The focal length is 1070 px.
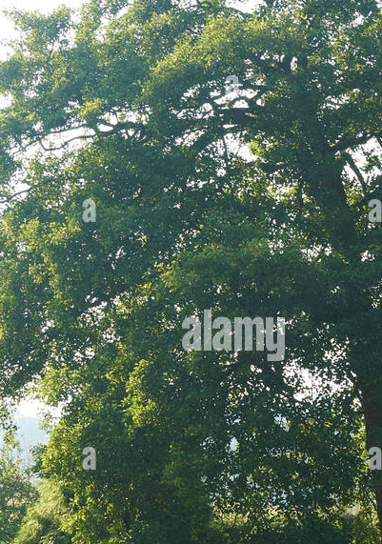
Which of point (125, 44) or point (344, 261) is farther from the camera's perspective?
point (125, 44)

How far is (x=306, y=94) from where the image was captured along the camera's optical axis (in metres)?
18.9

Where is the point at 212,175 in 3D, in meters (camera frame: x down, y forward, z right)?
(-1.74, 19.92, 0.41)

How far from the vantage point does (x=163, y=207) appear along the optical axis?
1887 centimetres

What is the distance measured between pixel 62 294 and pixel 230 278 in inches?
140

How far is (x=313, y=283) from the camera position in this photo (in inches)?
665

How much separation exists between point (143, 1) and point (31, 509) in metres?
14.1

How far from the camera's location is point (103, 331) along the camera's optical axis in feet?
63.0

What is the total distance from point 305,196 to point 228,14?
3630 millimetres

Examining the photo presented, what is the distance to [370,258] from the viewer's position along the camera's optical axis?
1784 centimetres

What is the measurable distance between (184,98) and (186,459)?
22.5 feet

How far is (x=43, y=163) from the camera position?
823 inches

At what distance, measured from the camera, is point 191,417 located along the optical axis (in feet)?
55.7

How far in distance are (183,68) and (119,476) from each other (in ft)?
22.7

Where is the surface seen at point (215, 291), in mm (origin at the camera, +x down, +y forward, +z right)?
(296, 16474, 380)

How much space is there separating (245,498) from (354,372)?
2.97 meters

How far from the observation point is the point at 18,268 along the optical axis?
19.6 metres

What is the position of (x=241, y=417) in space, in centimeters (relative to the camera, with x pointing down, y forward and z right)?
(236, 1728, 82)

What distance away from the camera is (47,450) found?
1885 centimetres

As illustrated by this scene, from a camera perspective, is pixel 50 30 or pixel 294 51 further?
pixel 50 30

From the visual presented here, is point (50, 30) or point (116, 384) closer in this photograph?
point (116, 384)
